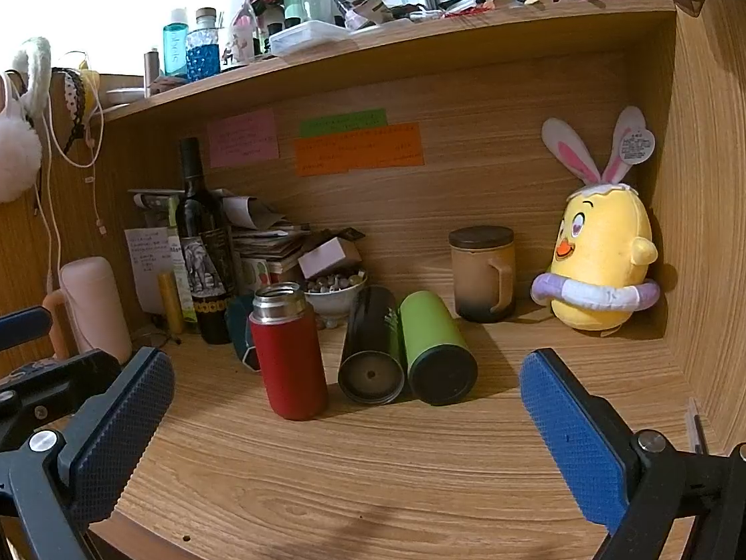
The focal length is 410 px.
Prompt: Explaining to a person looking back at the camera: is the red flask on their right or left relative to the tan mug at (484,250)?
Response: Right

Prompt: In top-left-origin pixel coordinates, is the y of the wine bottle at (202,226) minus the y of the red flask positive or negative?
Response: Negative

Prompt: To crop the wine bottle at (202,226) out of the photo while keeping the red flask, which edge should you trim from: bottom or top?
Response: Top

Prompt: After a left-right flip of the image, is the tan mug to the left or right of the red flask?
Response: Left

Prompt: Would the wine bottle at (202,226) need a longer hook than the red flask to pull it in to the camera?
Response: Yes

